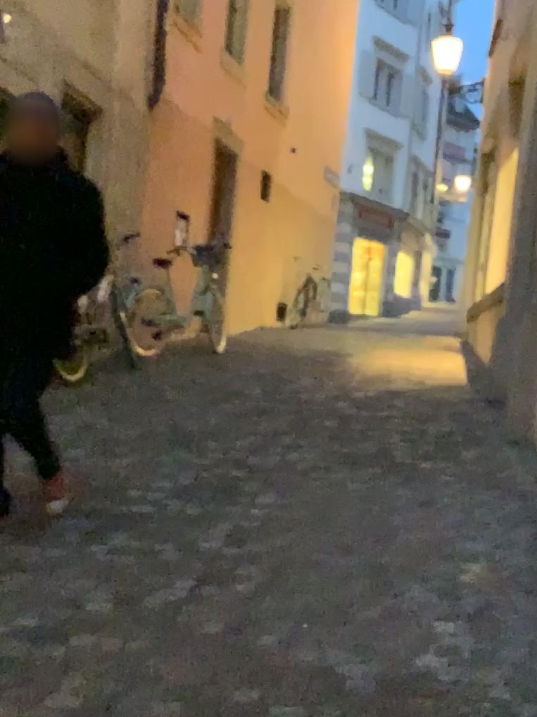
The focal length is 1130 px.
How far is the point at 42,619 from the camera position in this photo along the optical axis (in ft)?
11.6

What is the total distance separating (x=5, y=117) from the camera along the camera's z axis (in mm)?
4277

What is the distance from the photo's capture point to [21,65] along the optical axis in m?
4.34

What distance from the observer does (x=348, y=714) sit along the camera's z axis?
2920mm

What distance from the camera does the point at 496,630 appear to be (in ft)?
11.7

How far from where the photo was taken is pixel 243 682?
313cm

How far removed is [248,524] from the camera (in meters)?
4.65

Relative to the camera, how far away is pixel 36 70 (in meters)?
4.43

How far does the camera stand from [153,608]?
369 centimetres
